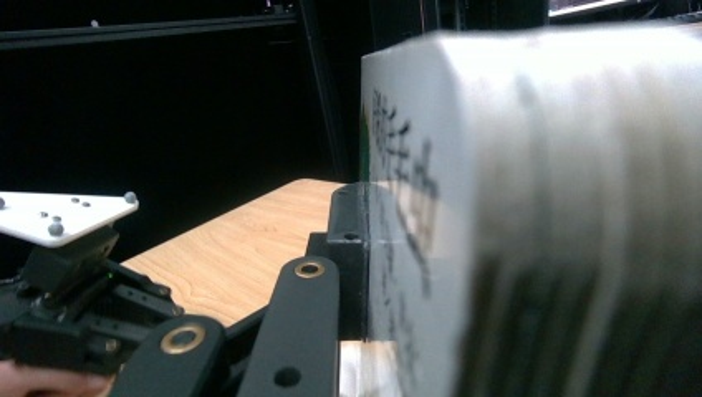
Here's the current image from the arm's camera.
Q1. depth of point x=257, y=207
Reply in plain English.
A1. About 67.4cm from the camera.

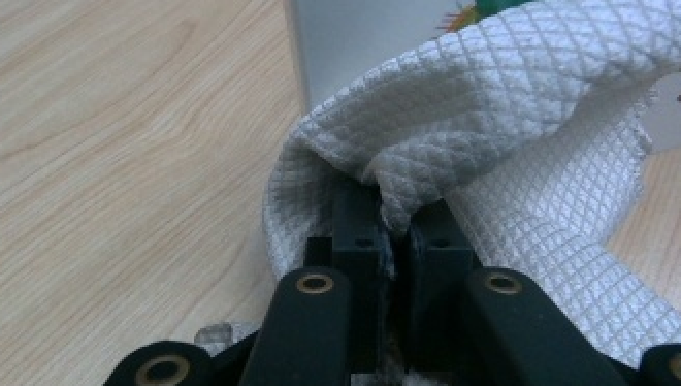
Q2. depth of point x=329, y=141
Reply in plain English.
A2. About 8.7cm from the camera.

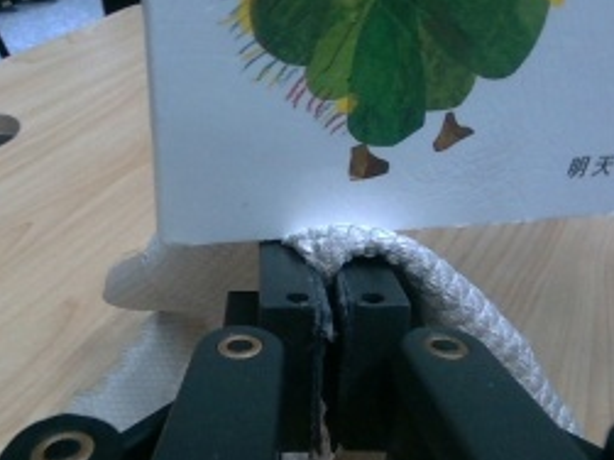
Q3. depth of point x=116, y=172
Reply in plain English.
A3. About 31.3cm from the camera.

